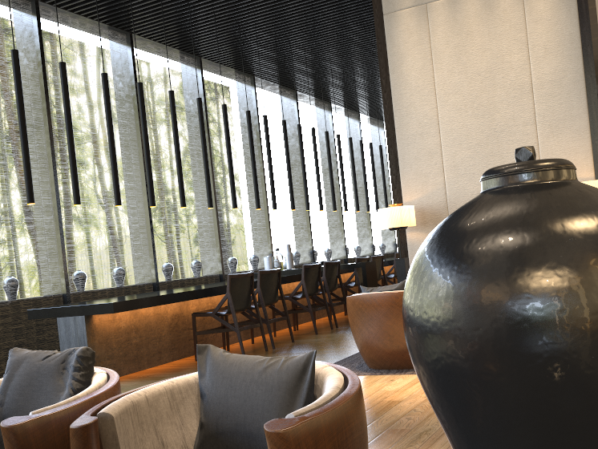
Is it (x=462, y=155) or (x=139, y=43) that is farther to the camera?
(x=139, y=43)

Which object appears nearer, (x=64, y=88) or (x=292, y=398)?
(x=292, y=398)

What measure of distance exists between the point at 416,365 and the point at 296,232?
12.3 meters

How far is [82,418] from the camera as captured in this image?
1892mm

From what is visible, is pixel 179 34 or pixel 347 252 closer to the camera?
pixel 179 34

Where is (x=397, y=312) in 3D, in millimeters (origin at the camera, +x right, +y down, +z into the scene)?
(712, 631, 5059)

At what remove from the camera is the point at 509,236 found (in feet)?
2.24

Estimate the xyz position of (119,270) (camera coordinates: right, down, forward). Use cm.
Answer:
(-213, 55, 846)

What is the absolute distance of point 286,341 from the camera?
7.79 m

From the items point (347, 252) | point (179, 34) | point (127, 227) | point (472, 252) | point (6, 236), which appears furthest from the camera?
point (127, 227)

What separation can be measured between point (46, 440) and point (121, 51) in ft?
25.7

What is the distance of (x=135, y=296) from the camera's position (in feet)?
23.3

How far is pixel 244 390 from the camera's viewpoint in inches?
79.6

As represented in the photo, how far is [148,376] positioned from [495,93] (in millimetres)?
4313

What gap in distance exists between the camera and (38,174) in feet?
25.5

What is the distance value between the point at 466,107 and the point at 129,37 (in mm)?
4405

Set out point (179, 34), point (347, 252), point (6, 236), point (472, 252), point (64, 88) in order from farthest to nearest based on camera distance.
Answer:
point (347, 252) > point (179, 34) > point (6, 236) > point (64, 88) > point (472, 252)

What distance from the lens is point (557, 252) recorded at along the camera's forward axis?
0.66m

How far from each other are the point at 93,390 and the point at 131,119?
7.27 meters

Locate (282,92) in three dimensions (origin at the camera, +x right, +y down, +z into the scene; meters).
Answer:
(-0.29, -2.33, 12.74)

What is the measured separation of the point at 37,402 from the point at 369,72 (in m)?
10.6

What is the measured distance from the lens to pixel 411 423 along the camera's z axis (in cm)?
361

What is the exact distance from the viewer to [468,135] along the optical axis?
7.23 metres
